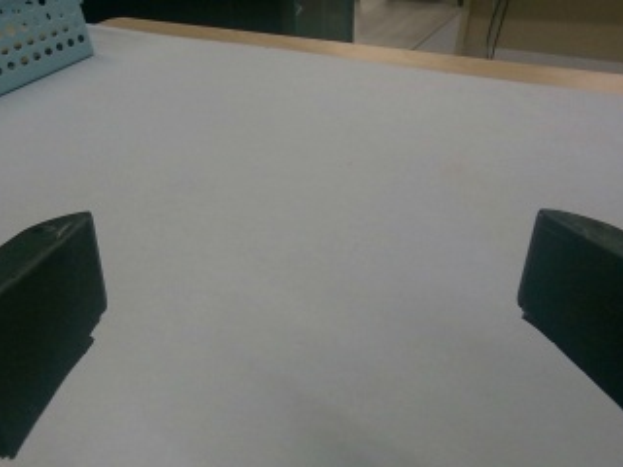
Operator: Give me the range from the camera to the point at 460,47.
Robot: Approximately 148.4 cm.
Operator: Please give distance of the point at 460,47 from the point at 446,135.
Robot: About 136.4 cm, straight-line.
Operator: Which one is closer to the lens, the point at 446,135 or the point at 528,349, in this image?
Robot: The point at 528,349 sits closer.
